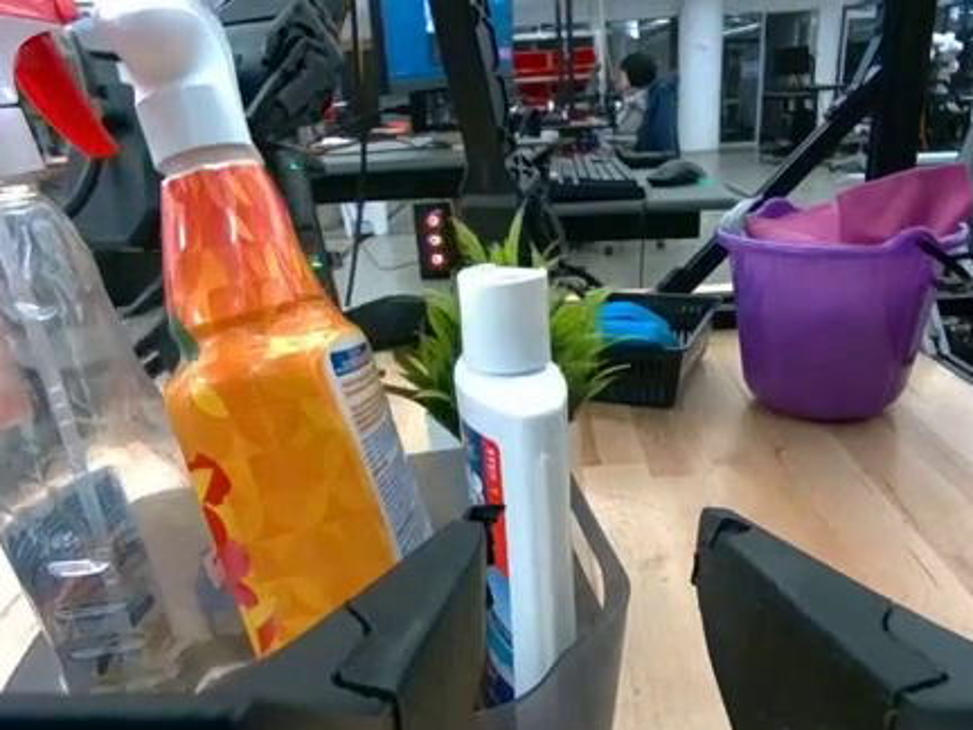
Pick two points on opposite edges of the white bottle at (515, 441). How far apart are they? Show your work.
Real size ≈ 12.9 cm
Edges: (498, 269), (540, 677)
Size in pixels = √((540 − 498)² + (677 − 269)²) = 410 px
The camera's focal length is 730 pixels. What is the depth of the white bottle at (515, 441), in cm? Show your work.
Distance = focal length × real size ÷ size in pixels = 730 × 12.9 ÷ 410 = 23.0 cm
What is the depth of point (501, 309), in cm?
20.7
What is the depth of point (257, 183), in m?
0.24
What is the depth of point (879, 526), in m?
0.40
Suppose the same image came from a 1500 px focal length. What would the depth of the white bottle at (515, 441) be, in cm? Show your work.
Distance = focal length × real size ÷ size in pixels = 1500 × 12.9 ÷ 410 = 47.2 cm
